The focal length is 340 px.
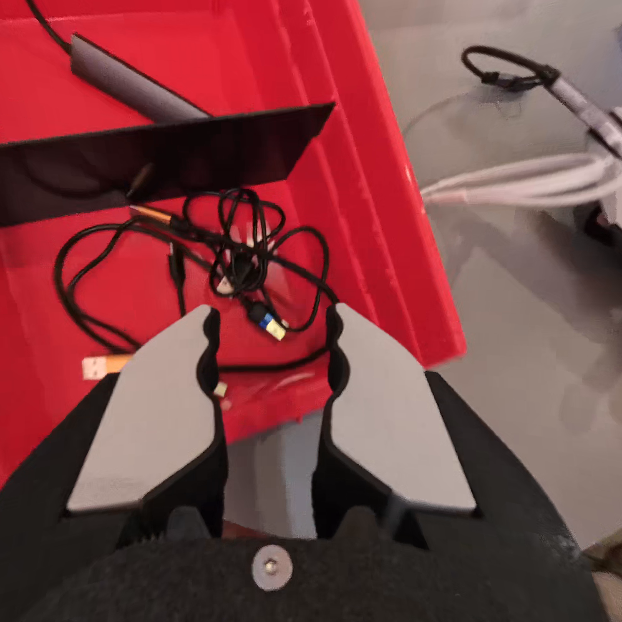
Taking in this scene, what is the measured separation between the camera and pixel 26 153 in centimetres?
13.5

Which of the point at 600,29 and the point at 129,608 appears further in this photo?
the point at 600,29

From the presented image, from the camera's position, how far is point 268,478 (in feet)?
0.70

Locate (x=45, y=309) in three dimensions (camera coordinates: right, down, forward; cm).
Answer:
(-15.7, -0.1, 18.3)

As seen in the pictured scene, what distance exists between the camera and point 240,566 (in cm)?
4.6

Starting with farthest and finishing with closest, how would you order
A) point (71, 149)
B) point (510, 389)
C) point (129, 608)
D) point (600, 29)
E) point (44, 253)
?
1. point (600, 29)
2. point (510, 389)
3. point (44, 253)
4. point (71, 149)
5. point (129, 608)

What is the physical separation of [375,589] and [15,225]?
0.25 m

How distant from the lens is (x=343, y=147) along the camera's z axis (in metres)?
0.19

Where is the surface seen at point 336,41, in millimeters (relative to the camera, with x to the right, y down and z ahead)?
(10, -129, 173)

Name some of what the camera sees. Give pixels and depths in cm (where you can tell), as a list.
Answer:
- blue-tipped plug [267,323]: 21.9 cm
- white cable [527,185]
- black divider [94,163]: 15.7 cm
- red bin [375,150]: 16.9 cm

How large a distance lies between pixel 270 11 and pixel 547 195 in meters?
0.19

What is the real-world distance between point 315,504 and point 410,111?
1.028ft

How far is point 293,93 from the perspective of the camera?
211 mm

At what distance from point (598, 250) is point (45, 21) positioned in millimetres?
459

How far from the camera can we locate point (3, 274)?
174 mm

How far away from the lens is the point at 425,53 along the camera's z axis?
31.4 cm

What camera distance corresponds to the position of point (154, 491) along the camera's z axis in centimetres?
5.8
